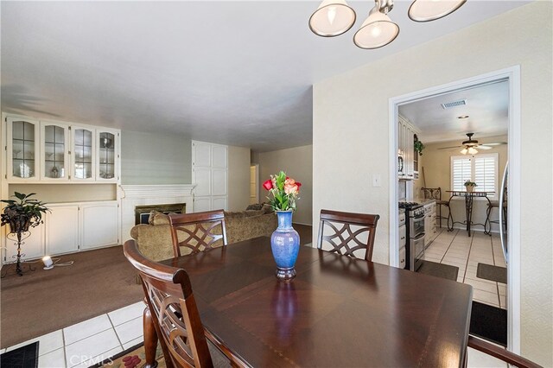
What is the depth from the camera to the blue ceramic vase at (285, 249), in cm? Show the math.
Opposite edges: (285, 210), (285, 279)
Actual size parallel to the image plane ≈ 35.8 cm
Size in the image = 279 - 210 = 69 px
Focal length ≈ 230 px
Distance = focal length · actual size / size in the image = 230 · 35.8 / 69 = 119.3 cm
